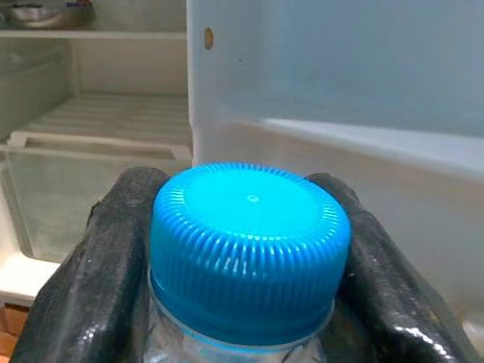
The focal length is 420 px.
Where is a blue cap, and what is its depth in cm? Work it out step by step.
Location: (250, 239)
Opposite edges: (150, 237), (342, 272)
Size in the image = sqrt((342 - 150)**2 + (272 - 237)**2) = 195 px
Real size ~ 3.0 cm
Distance from the camera = focal length * real size / size in the image = 420 * 3.0 / 195 = 6.5 cm
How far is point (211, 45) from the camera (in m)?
0.318
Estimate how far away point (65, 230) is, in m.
0.744
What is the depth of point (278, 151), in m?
0.314
